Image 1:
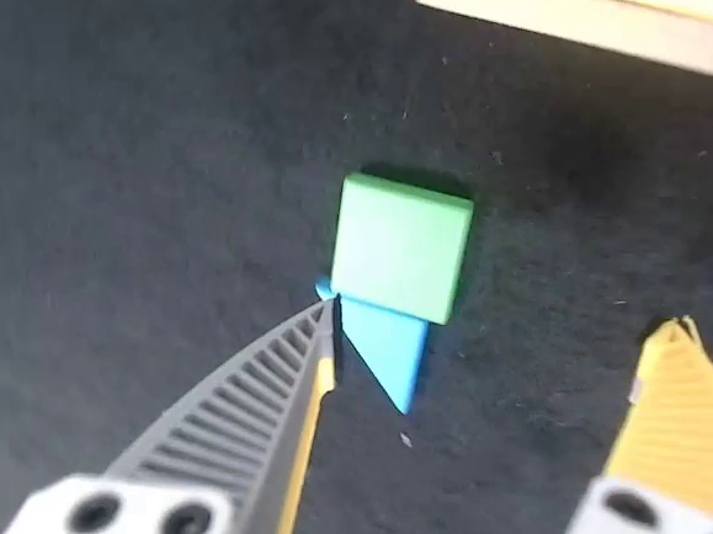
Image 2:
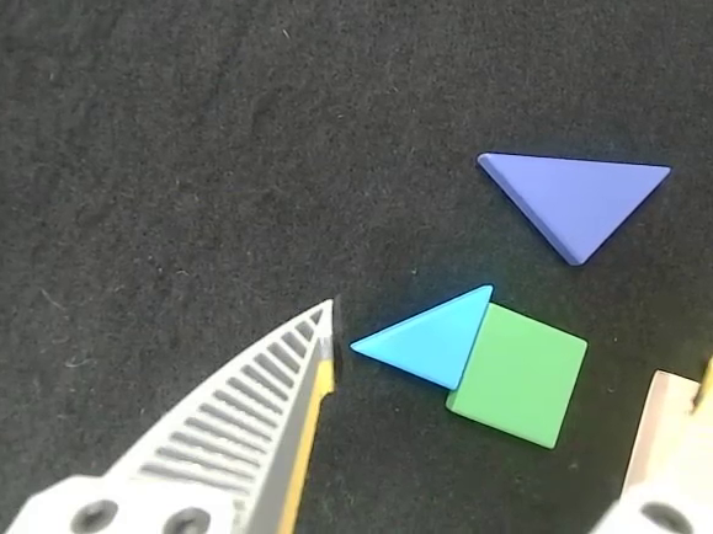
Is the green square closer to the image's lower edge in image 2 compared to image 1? Yes
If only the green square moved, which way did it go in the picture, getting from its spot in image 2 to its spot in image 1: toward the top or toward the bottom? Toward the top
